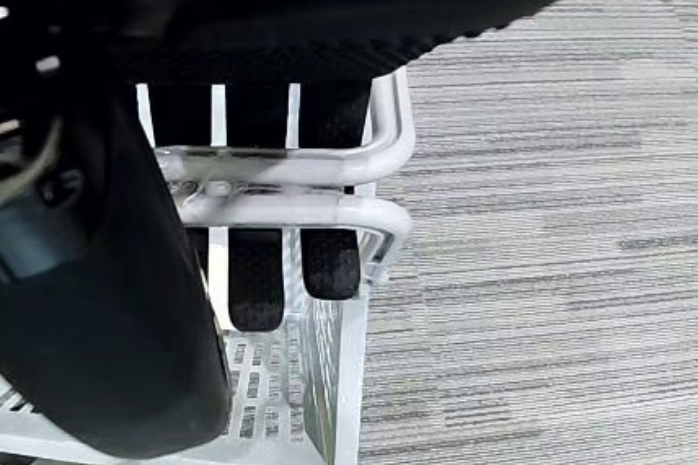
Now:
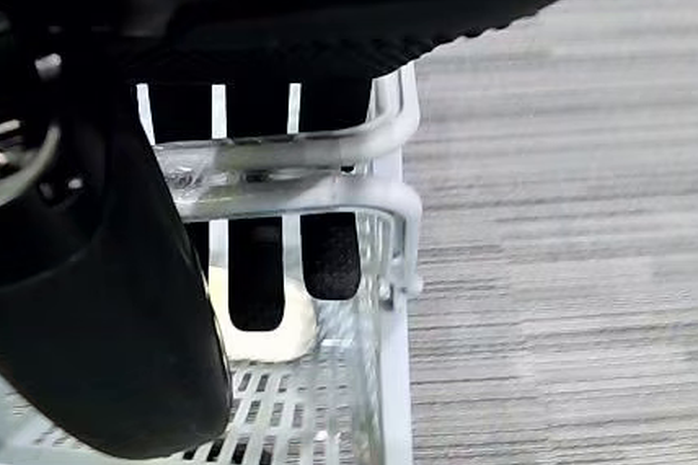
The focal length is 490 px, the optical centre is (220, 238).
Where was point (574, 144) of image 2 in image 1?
[479, 98]
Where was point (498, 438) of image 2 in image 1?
[390, 389]
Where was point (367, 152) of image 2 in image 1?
moved
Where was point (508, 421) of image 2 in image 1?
[400, 373]
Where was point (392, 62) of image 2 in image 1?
on the gripper
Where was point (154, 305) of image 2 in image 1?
on the gripper
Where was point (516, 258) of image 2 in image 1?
[417, 212]
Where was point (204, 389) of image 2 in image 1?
on the gripper
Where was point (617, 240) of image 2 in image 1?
[512, 195]
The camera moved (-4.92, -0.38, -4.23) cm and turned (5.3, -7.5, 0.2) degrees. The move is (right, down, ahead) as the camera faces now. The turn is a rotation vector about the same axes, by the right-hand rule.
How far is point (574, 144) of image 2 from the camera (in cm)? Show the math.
Same point in image 1: (479, 98)
Lens distortion: small
With the camera's turn undone = (479, 98) rotated by (-5.3, 7.5, -0.2) degrees = (560, 135)
Parallax in x = 560 - 574 = -14 px
Pixels from centre = 560 - 220 = 340 px
Depth = (focal length * move right - pixels from centre * move ahead) / parallax = (490 * (-4.92) - 340 * (-4.23)) / (-14) = (-2410.8 - (-1438.2)) / (-14) = -972.6 / (-14) = 69.5 cm
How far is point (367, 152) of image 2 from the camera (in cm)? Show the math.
Same point in image 1: it moved, so can't triangulate
Depth ~ 11.9 cm
